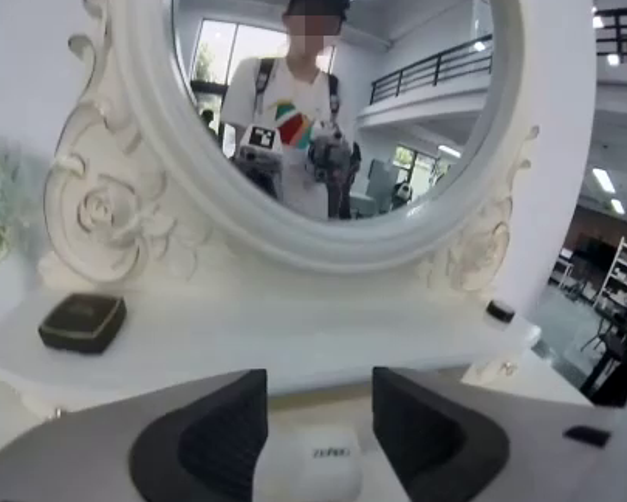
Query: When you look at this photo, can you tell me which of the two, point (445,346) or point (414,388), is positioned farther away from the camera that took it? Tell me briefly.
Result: point (445,346)
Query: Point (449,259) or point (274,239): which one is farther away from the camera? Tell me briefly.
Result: Point (449,259) is deeper.
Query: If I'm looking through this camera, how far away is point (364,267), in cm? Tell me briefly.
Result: I'd say 27.9 cm.
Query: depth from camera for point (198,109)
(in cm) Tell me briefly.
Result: Roughly 19.3 cm from the viewpoint.
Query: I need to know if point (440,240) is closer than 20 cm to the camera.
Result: No.
